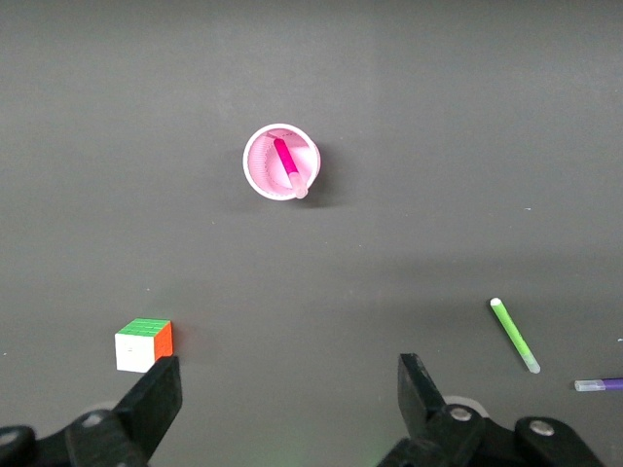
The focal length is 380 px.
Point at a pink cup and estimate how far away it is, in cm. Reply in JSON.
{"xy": [265, 170], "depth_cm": 52.3}
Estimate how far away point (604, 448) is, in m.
0.58
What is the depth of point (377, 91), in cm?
51.1
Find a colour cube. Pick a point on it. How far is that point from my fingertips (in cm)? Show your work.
Where the fingertips would meet: at (290, 380), depth: about 16.4 cm
Colour cube: at (146, 341), depth: about 56.3 cm
Forward = object depth - fingertip depth = 56.3 - 16.4 = 39.9 cm
Right of the fingertips: about -24.2 cm
Down from the fingertips: about 9.3 cm
Distance = sqrt(forward^2 + right^2 + down^2) = sqrt(39.9^2 + (-24.2)^2 + 9.3^2) = 47.6 cm
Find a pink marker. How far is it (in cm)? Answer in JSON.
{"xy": [299, 187], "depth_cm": 43.7}
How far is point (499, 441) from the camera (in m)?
0.10
